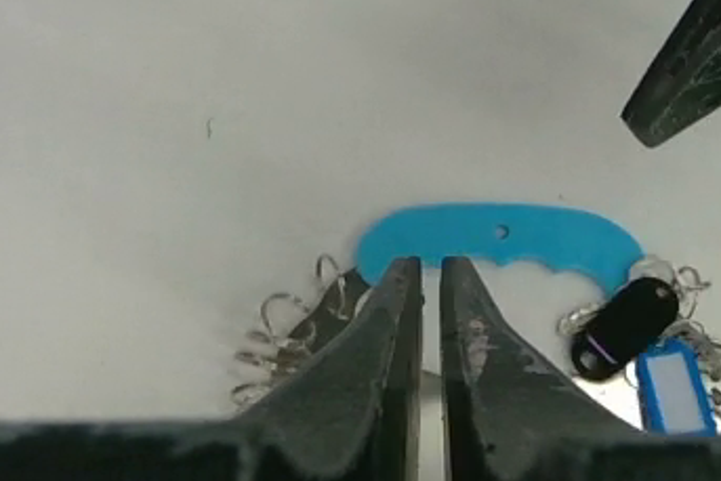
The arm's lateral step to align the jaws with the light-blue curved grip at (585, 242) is six centimetres right.
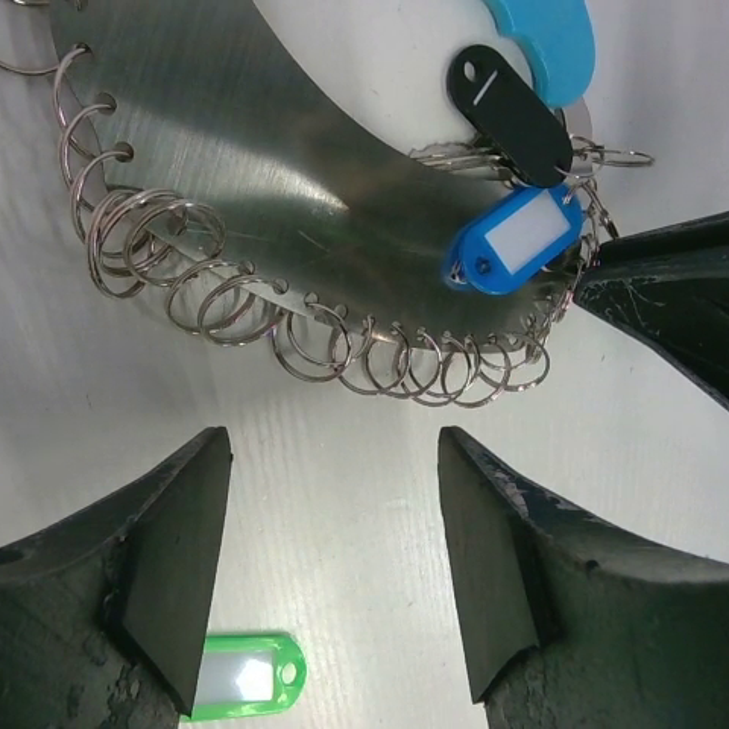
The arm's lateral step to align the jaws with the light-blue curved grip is seven centimetres right.
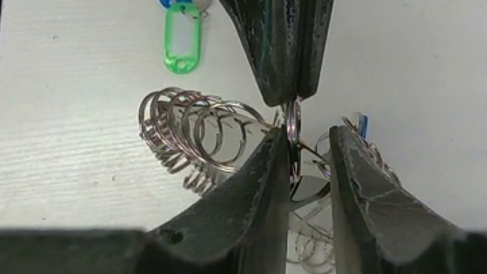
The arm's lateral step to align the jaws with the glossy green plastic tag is eight centimetres left.
